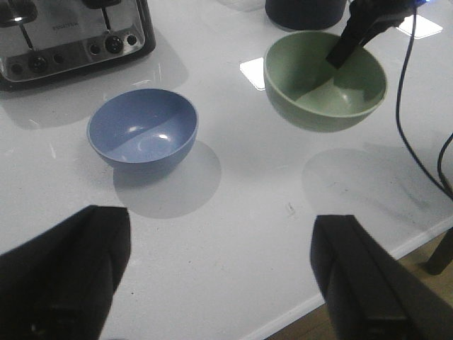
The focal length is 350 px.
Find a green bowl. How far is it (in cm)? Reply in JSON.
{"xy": [323, 98], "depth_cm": 42.0}
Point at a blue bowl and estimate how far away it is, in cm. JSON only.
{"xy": [144, 130], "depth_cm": 48.5}
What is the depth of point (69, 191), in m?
0.43
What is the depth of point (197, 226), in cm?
39.8
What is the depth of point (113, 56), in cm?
57.1
